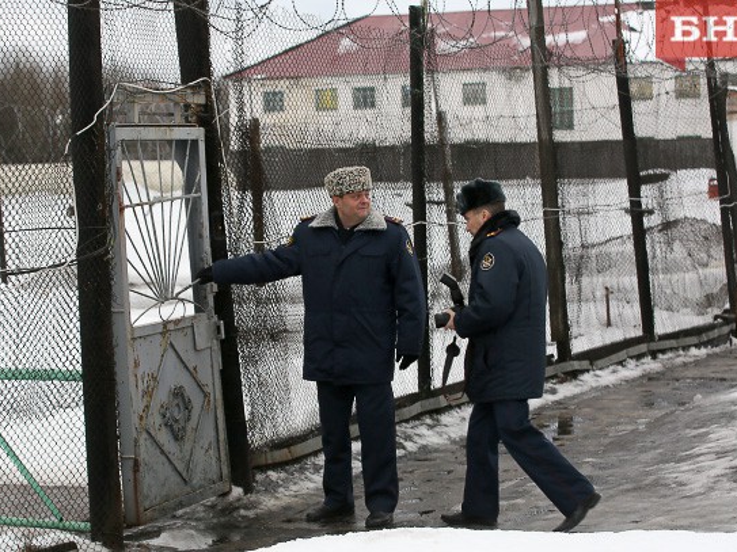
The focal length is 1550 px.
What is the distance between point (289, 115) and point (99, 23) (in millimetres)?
2371

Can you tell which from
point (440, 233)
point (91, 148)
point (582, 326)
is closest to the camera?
point (91, 148)

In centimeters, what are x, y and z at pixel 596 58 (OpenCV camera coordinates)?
(210, -200, 1425)

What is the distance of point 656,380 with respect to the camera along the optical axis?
13.5 metres

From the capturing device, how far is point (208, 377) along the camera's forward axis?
8.36m

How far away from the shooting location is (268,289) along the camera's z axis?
924 centimetres

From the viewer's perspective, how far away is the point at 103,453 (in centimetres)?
731

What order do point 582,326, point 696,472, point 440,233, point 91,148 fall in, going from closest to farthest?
point 91,148 < point 696,472 < point 440,233 < point 582,326

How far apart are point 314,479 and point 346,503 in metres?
1.04

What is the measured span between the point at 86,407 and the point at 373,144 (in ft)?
12.5

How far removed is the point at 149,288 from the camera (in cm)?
811

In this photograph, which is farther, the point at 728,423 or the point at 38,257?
the point at 728,423

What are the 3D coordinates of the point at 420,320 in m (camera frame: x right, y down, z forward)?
(0.26, 0.23, 7.80)

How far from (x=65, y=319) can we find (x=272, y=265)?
42.9 inches

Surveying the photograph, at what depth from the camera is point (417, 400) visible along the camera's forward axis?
10.9m

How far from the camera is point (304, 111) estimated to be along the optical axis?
9620 millimetres

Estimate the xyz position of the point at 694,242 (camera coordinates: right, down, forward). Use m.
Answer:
(3.46, -0.36, 16.40)

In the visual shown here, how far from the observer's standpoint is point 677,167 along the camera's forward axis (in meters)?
16.1

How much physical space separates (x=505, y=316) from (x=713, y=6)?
12436 mm

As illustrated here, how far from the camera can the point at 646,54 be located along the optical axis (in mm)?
15235

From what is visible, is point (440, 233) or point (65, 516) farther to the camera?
point (440, 233)

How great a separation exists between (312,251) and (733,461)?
2642 mm
